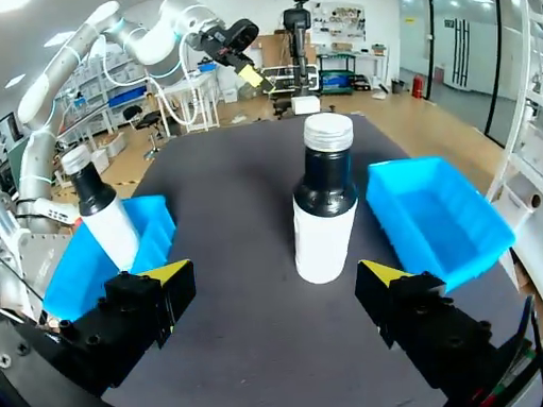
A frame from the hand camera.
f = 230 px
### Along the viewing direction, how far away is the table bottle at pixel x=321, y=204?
191mm.

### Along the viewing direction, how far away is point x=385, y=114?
2650mm.

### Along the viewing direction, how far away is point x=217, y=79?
3645mm.

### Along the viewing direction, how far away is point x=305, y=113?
2393mm.

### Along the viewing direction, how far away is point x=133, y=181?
1975mm.

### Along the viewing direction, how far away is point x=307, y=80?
2291mm.

